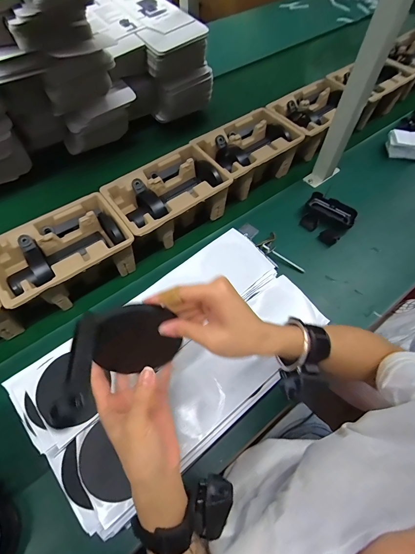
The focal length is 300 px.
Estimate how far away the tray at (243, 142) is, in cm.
69.3
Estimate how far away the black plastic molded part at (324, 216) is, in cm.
66.5
